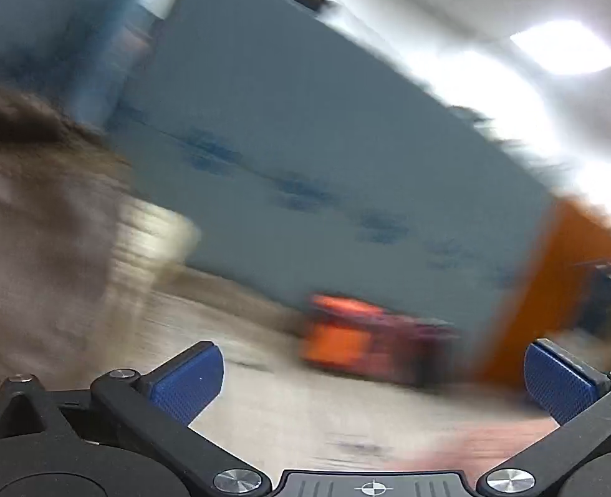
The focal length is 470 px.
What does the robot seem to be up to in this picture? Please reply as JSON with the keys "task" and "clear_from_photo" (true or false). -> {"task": "unclear; the camera seems to be moving through an indoor space with the gripper open and empty", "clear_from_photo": false}
What is the depth value of the surface at (111, 243)? Use centimetres. -> 23.8
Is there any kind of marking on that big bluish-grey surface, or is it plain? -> It has a row of smudgy darker blue patches running across it, too blurred to make out.
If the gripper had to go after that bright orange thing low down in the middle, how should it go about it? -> Steady the camera and get a sharper view first, since it's too blurred to tell what it is or where to grip it safely.
